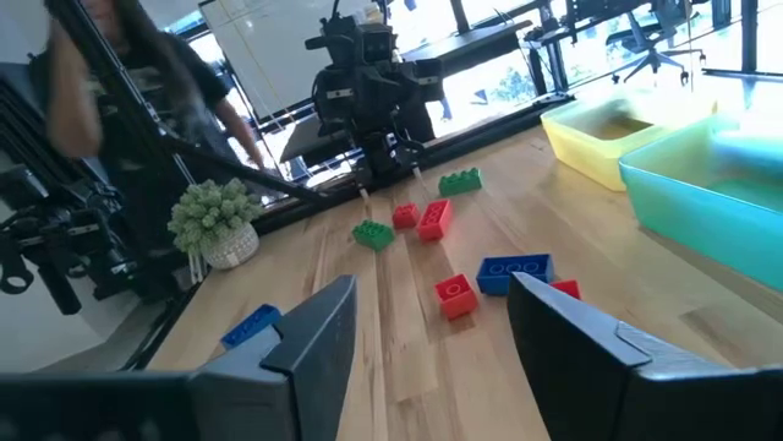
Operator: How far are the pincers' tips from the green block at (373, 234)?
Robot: 44.1 cm
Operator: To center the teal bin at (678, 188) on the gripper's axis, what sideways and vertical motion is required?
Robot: Right by 20.2 cm and down by 2.6 cm
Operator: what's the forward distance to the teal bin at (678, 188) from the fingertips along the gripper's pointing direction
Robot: 19.5 cm
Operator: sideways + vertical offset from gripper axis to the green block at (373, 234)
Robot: Left by 4.7 cm and down by 15.3 cm
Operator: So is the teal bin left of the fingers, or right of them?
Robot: Right
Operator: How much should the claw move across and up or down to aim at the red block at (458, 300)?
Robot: Right by 4.2 cm and down by 13.7 cm
